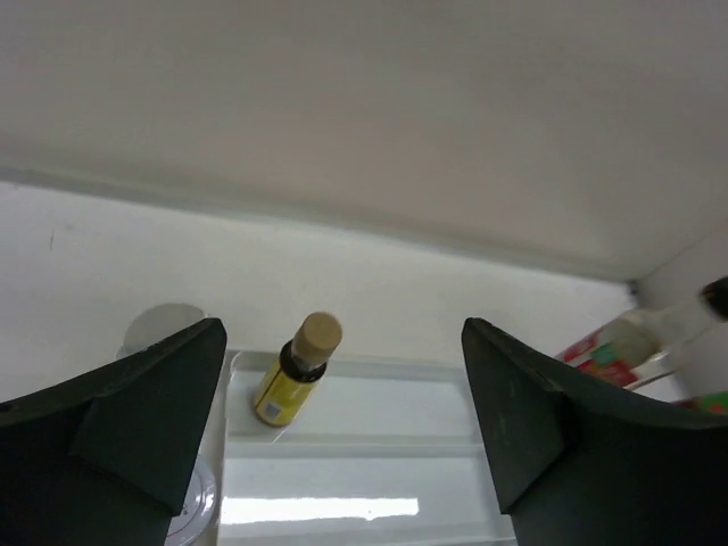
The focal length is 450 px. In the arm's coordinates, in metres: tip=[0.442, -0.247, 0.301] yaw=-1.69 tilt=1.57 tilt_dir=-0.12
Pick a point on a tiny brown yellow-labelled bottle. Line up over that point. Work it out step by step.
Tiny brown yellow-labelled bottle: at (294, 374)
Going straight down, the gripper lands at: (222, 506)
Error right in the picture ~ 0.022 m
Error up in the picture ~ 0.067 m
Picture right, in the arm's axes = (cos(yaw), sin(yaw)) = (cos(-1.69), sin(-1.69)) = (-0.119, -0.993)
Picture up, in the arm's axes = (-sin(yaw), cos(yaw)) = (0.993, -0.119)
Move = error right * picture right + error up * picture up = 0.022 * (-0.119, -0.993) + 0.067 * (0.993, -0.119) = (0.064, -0.030) m
Goal = tip + move = (0.442, -0.247) + (0.064, -0.030) = (0.506, -0.277) m
Length of the move = sqrt(0.064**2 + (-0.030)**2) = 0.071 m
Lined up before moving (within 0.02 m)? 0.071 >= 0.02, so no
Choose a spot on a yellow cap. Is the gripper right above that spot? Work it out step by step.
Yellow cap: at (316, 338)
Going straight down, the gripper lands at: (222, 506)
Error right in the picture ~ 0.025 m
Error up in the picture ~ 0.070 m
Picture right, in the arm's axes = (cos(yaw), sin(yaw)) = (cos(-1.69), sin(-1.69)) = (-0.119, -0.993)
Picture up, in the arm's axes = (-sin(yaw), cos(yaw)) = (0.993, -0.119)
Move = error right * picture right + error up * picture up = 0.025 * (-0.119, -0.993) + 0.070 * (0.993, -0.119) = (0.067, -0.033) m
Goal = tip + move = (0.442, -0.247) + (0.067, -0.033) = (0.509, -0.280) m
Length of the move = sqrt(0.067**2 + (-0.033)**2) = 0.075 m
Lined up (within 0.02 m)? 0.075 >= 0.02, so no
